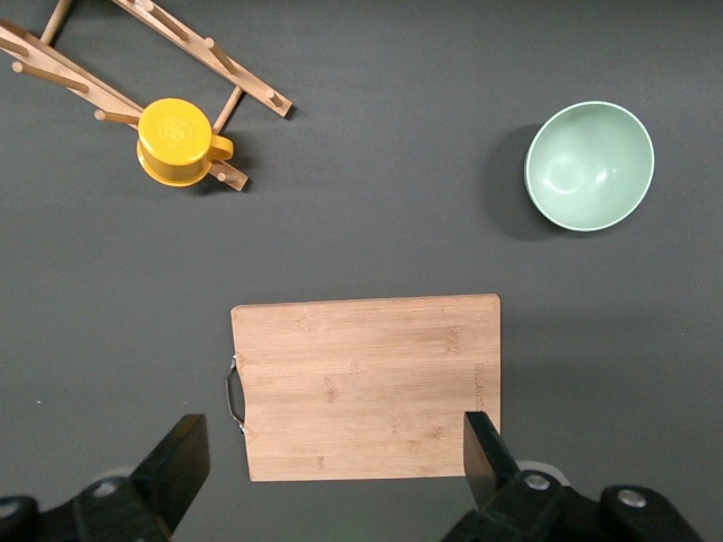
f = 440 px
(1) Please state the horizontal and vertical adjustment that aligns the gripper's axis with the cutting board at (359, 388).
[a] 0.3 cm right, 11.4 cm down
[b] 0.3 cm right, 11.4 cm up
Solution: a
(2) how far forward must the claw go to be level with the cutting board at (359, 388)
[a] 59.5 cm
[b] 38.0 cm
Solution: b
